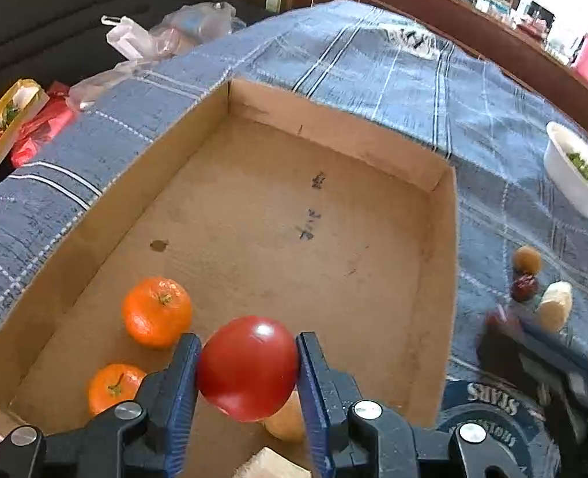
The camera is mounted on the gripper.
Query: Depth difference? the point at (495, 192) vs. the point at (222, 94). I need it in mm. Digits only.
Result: 42
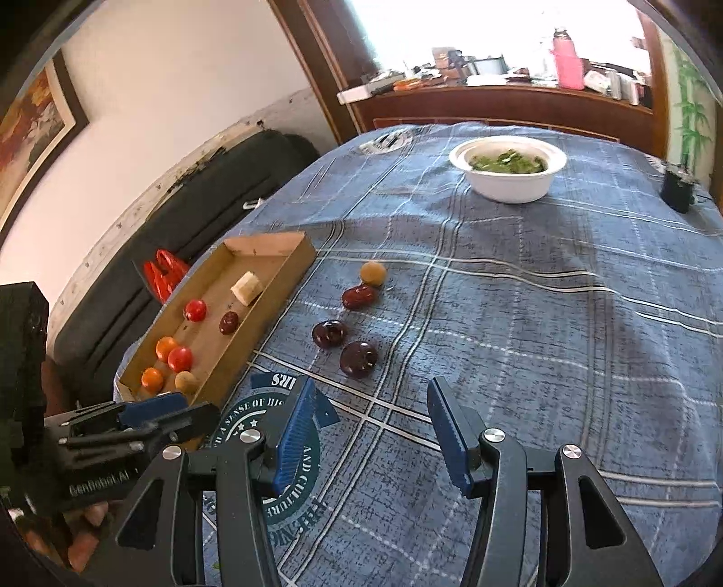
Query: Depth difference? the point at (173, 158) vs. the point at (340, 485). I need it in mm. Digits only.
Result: 858
